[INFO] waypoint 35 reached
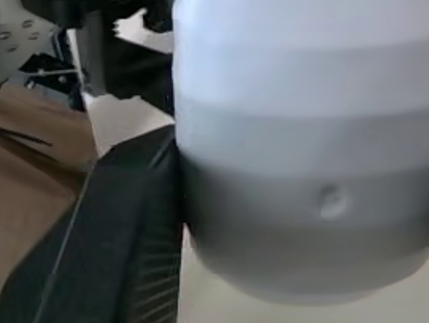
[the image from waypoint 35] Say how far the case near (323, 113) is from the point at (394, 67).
~0.4 inches.
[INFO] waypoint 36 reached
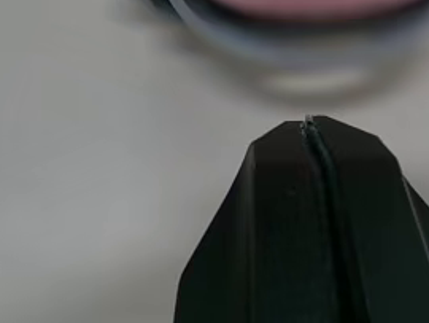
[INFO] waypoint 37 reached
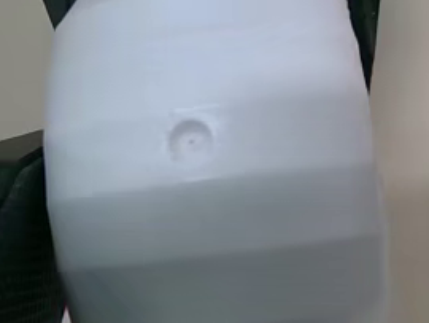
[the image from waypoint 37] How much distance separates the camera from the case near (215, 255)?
~2.7 inches.
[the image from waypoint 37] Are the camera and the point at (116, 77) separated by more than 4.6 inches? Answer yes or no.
No.
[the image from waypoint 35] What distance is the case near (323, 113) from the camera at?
~3.0 inches.
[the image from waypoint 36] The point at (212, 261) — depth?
~2.7 inches.
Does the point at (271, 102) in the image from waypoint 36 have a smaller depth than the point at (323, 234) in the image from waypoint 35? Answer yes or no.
No.
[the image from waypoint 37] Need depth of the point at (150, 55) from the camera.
~2.9 inches.
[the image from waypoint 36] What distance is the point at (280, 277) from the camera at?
~2.5 inches.
